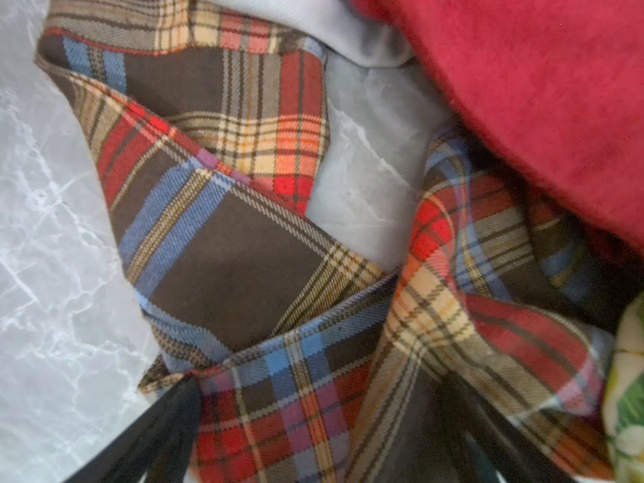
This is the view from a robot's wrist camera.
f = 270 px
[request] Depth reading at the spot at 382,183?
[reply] around 4.7 inches
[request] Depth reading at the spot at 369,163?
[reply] around 4.7 inches
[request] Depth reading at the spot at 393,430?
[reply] around 3.3 inches
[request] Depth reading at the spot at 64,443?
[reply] around 3.9 inches
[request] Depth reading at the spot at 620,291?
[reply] around 4.5 inches
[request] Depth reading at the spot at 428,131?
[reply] around 4.9 inches
